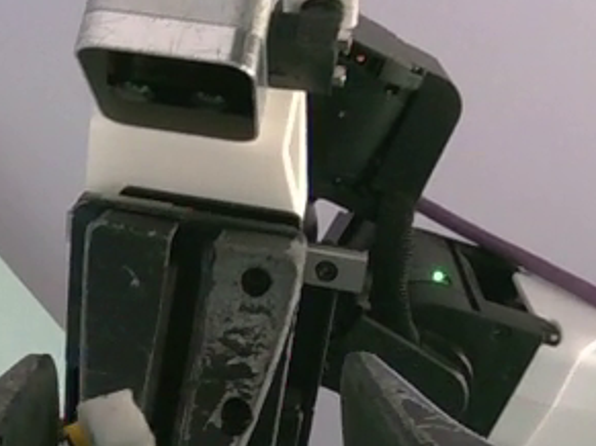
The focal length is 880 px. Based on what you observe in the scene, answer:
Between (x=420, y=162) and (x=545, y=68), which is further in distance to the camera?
(x=545, y=68)

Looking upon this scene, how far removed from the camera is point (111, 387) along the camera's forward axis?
0.211 m

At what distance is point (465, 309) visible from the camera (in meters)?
0.311

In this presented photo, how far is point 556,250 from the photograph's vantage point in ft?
2.233

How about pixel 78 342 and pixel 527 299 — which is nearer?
pixel 78 342

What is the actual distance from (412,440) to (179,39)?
0.379 feet

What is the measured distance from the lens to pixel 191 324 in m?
0.212

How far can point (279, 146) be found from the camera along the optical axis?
0.707ft

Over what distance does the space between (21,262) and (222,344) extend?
0.539 metres

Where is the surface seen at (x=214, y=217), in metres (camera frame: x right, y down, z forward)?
(-0.021, -0.001, 0.217)

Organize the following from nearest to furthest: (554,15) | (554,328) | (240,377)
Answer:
1. (240,377)
2. (554,328)
3. (554,15)

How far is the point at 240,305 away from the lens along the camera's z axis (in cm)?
20.9

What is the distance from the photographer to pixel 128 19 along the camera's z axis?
0.192 meters

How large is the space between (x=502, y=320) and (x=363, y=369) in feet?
0.627

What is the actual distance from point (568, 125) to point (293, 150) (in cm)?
47.4

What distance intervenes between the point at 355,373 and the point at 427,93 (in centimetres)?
16.9

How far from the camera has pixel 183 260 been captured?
0.704 feet

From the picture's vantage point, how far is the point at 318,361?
245mm

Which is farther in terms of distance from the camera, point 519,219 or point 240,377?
point 519,219

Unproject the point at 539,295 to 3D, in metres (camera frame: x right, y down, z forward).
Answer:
(0.092, 0.028, 0.348)

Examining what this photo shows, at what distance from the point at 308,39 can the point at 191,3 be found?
0.029 metres

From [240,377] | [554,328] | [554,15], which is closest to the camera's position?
[240,377]

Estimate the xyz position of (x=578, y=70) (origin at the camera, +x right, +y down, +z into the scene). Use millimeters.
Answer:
(195, -106, 644)
